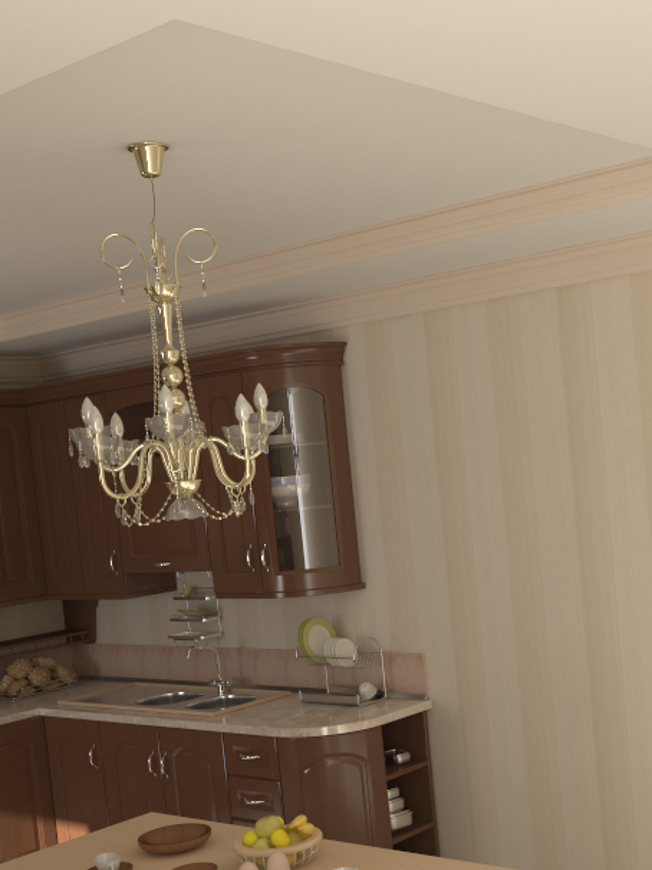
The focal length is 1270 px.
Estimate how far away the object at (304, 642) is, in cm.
536.0
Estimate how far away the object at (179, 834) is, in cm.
358.5
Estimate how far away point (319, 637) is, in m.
5.313
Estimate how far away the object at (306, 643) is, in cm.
534.9
